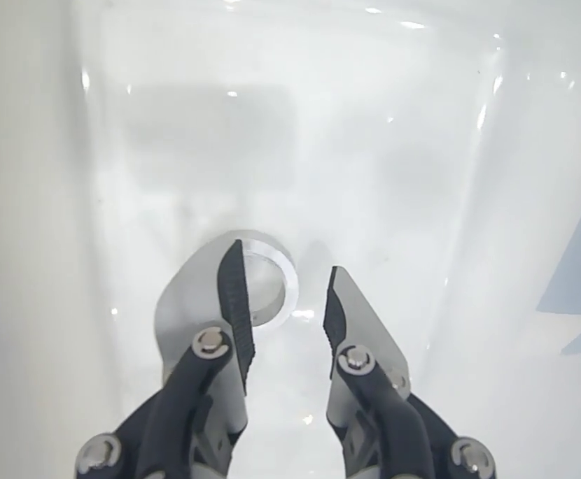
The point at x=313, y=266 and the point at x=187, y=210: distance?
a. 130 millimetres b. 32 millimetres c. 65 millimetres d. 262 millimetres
c. 65 millimetres

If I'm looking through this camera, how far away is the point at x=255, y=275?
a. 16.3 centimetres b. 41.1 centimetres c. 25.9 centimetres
a. 16.3 centimetres

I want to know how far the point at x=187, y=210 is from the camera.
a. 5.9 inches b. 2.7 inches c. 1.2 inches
a. 5.9 inches

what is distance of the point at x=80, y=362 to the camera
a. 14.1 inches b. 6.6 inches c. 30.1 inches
b. 6.6 inches

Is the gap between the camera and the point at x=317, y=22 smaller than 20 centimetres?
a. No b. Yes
b. Yes

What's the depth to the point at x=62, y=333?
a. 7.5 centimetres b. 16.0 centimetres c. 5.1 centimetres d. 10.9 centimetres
b. 16.0 centimetres

